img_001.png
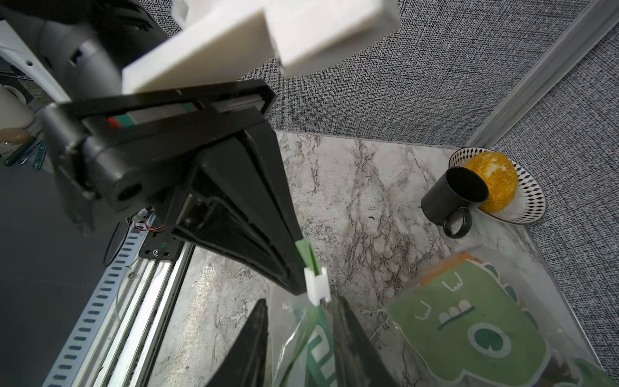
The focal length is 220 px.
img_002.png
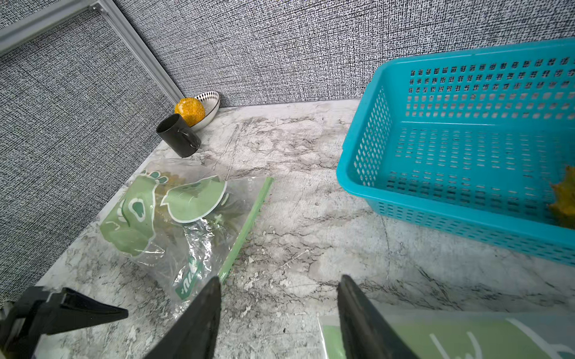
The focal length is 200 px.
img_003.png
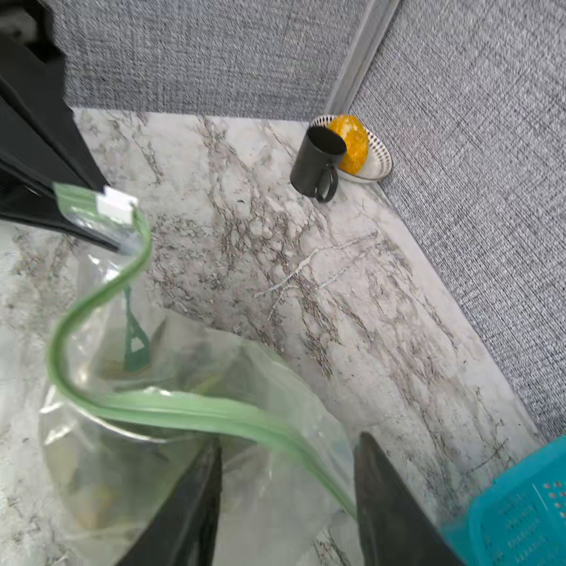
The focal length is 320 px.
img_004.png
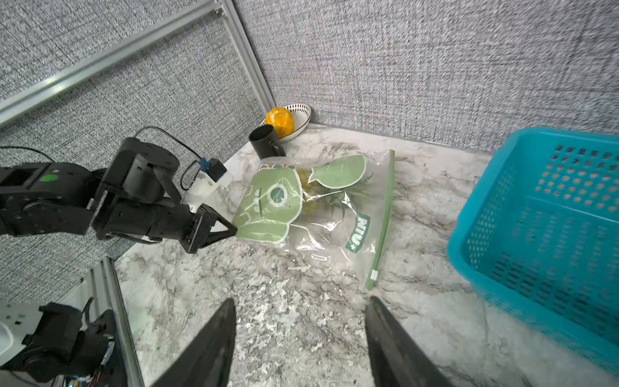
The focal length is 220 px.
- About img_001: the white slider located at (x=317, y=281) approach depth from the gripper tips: 0.7 cm
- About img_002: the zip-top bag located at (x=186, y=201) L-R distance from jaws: 15.9 cm to the left
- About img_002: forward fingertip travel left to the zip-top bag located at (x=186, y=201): 21.5 cm
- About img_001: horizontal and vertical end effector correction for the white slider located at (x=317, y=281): 0.6 cm to the right, 0.9 cm up
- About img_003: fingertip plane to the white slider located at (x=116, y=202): 7.1 cm
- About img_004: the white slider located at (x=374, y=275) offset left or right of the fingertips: 12.0 cm to the right
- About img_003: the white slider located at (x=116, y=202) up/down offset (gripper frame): 5.3 cm up
